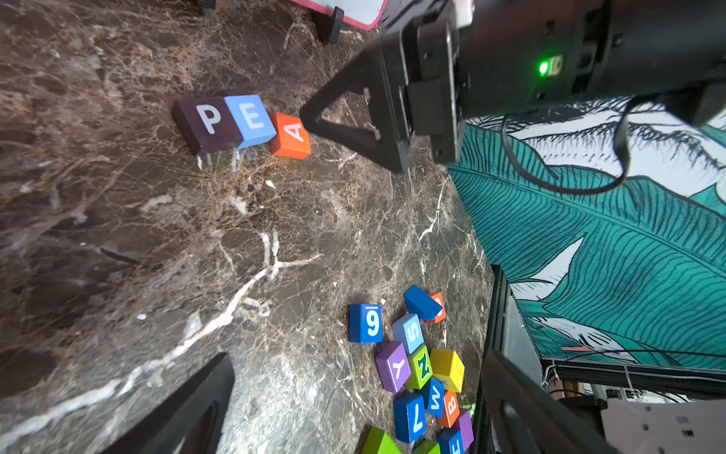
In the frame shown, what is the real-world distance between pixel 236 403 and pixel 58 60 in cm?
19.4

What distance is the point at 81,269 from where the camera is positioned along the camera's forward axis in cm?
11.7

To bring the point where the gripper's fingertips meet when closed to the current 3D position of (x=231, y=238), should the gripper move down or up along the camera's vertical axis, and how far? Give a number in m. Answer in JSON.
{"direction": "up", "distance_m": 0.039}

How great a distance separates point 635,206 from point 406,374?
0.467m

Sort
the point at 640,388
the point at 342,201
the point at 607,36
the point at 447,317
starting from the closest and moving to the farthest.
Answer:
1. the point at 607,36
2. the point at 342,201
3. the point at 447,317
4. the point at 640,388

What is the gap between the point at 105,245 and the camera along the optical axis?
125 mm

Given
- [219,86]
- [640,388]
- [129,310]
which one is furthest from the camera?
[640,388]

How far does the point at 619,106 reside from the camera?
1.213ft

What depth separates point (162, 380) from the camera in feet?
0.423

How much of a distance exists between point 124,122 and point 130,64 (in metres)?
0.036

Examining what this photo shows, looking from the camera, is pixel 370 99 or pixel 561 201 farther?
pixel 561 201

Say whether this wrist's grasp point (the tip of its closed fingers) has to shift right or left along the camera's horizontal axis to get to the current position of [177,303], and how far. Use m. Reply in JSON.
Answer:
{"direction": "left", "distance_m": 0.099}

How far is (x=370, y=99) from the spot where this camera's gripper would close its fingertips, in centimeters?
10.9

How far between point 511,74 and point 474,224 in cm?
49.7

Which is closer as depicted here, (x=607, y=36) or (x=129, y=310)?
(x=607, y=36)

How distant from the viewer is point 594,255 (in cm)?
47.5

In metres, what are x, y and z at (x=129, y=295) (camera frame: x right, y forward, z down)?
(-0.113, 0.127, 0.035)

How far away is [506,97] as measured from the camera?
12.1 centimetres

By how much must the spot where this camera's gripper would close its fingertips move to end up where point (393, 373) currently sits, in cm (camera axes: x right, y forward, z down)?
(3.4, 13.5, 7.9)

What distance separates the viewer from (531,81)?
11.4cm

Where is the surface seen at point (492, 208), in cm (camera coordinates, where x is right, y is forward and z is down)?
(28.2, 52.9, -2.4)

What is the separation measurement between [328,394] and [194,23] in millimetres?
275

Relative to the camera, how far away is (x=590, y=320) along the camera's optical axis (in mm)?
538

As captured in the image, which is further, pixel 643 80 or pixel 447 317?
pixel 447 317

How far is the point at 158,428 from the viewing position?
0.061m

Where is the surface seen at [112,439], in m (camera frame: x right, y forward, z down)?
(-0.108, 0.112, 0.091)

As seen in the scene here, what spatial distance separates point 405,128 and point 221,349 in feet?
0.513
